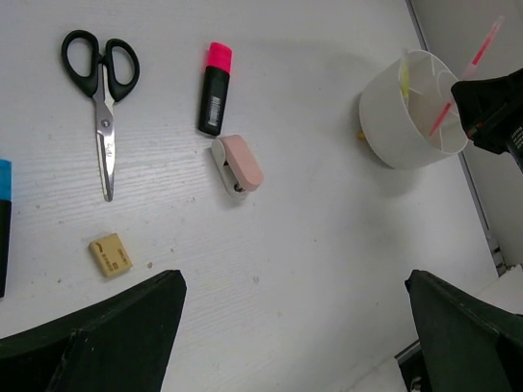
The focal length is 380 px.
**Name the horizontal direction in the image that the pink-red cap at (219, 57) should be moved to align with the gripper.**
right

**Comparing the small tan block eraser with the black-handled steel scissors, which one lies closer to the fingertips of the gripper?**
small tan block eraser

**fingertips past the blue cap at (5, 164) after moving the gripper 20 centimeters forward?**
Yes.

